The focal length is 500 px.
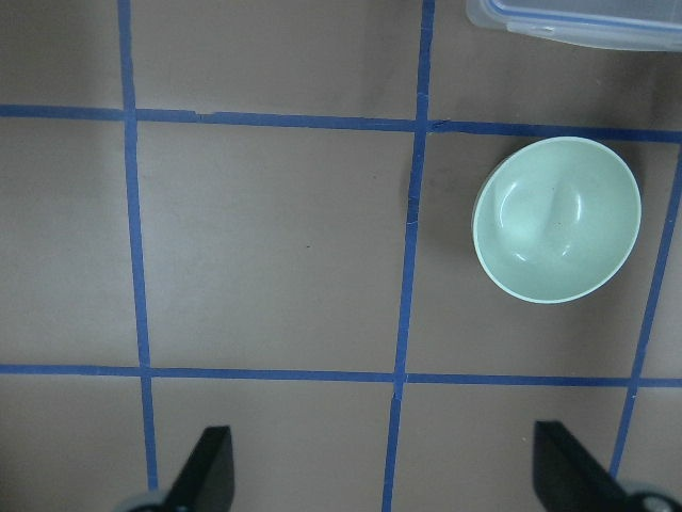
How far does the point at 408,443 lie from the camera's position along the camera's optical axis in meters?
0.507

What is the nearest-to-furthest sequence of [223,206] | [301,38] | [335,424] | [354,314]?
[301,38], [223,206], [354,314], [335,424]

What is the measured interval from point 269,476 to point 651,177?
1.534 feet

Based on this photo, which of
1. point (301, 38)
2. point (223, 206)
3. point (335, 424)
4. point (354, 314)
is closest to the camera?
point (301, 38)

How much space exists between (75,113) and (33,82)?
4.0 centimetres

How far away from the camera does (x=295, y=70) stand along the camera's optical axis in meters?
0.408

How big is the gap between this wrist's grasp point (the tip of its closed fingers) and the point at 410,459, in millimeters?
389

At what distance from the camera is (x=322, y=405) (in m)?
0.493

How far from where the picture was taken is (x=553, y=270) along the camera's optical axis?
0.434m

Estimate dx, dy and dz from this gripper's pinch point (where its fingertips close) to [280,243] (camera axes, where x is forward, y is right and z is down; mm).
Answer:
(287, -68, -69)

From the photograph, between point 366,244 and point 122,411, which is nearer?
point 366,244

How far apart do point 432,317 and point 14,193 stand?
0.388 m

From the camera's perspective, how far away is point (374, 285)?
46.1 centimetres

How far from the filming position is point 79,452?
499mm

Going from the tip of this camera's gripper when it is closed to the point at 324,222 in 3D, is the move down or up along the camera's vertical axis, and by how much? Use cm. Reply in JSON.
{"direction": "up", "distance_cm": 8.8}

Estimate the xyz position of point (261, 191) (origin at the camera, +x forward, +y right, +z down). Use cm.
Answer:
(43.4, -7.1, -5.6)

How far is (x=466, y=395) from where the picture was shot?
0.495m

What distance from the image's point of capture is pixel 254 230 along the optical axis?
443 mm

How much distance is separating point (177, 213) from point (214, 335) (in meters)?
0.119

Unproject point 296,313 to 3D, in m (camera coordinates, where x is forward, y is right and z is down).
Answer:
(0.465, -0.044, 0.054)

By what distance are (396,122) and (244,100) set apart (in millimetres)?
129

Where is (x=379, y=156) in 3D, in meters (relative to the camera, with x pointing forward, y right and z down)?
(0.429, 0.032, -0.086)

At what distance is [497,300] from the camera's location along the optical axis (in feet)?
1.539

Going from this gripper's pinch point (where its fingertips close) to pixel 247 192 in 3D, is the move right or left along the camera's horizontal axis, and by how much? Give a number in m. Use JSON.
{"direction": "left", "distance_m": 0.095}

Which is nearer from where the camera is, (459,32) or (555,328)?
(459,32)

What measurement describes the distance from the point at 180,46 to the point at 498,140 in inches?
10.87

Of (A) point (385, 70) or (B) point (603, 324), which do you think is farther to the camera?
(B) point (603, 324)
